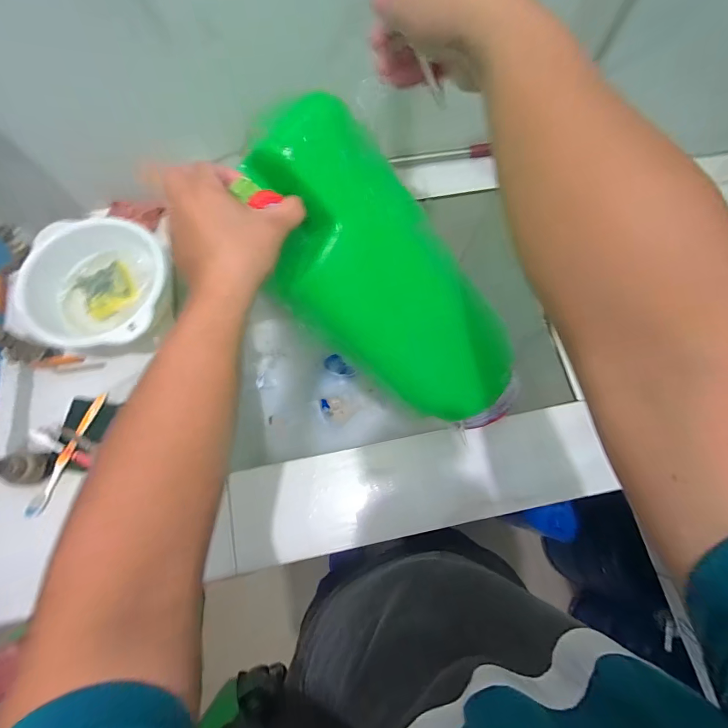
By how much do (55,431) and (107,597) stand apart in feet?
1.394

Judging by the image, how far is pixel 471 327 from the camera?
43.8 centimetres

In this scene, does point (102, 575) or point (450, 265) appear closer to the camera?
point (102, 575)

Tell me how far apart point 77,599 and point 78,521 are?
1.64 inches

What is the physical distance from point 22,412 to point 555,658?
2.361 ft

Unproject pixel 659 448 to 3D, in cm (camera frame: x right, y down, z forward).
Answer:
(14.2, 4.0, 17.7)

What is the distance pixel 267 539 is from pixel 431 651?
10.45 inches

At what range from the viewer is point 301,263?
15.92 inches

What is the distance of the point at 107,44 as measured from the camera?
0.479 m

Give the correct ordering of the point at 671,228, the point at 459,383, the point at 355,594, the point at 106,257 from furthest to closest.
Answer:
the point at 106,257, the point at 459,383, the point at 355,594, the point at 671,228

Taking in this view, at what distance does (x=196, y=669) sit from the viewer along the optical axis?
224mm

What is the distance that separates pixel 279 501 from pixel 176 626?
0.296m

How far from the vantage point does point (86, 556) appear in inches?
8.47

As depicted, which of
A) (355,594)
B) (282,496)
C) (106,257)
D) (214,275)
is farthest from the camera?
(106,257)

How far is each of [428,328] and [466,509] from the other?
287mm

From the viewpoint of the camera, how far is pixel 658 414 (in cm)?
17.7

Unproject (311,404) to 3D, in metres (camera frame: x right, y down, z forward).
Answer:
(-0.135, 0.104, 0.953)

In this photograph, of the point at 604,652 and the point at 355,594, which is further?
the point at 355,594

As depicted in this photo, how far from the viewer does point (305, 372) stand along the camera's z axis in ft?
3.158

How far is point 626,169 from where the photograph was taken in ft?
0.596

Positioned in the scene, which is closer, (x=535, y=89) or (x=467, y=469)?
(x=535, y=89)

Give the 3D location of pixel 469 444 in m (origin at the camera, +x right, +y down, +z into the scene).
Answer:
(0.154, 0.118, 0.542)

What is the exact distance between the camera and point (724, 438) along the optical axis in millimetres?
155
